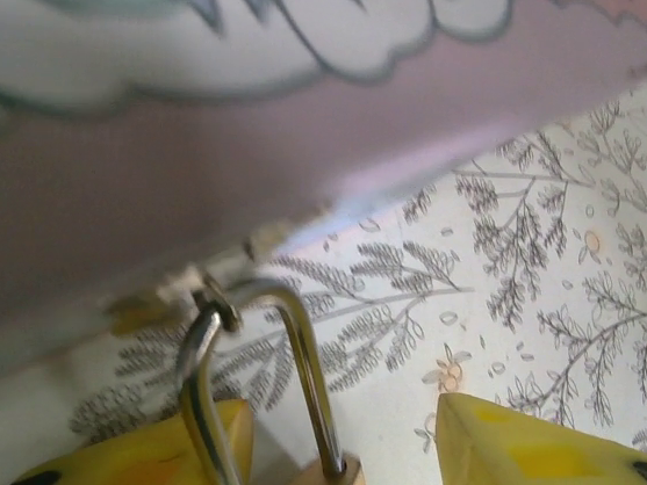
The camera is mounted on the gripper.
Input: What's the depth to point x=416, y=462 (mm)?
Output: The depth is 115 mm.
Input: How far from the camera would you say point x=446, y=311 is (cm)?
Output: Roughly 13.3 cm.
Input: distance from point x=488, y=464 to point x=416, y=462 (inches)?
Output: ~2.1 in
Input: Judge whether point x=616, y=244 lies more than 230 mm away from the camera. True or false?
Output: false
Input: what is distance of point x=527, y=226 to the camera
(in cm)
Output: Approximately 16.1 cm.
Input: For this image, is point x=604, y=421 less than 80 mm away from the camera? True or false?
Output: false
